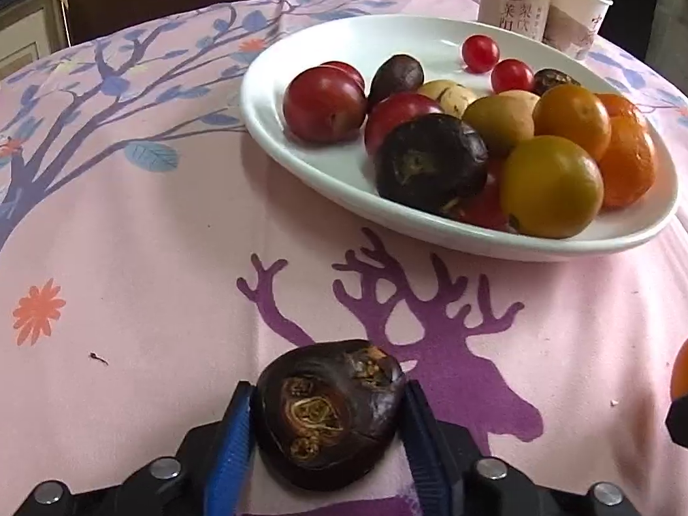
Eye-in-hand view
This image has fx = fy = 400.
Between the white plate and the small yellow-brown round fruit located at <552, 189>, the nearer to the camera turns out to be the small yellow-brown round fruit.
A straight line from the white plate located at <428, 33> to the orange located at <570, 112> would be 19.3 centimeters long.
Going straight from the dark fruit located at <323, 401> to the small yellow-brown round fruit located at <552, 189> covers 9.5 centimeters.
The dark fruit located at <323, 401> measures 4.1 centimeters across.
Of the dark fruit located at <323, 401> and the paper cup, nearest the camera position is the dark fruit.
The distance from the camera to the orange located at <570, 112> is 12.6 centimeters.
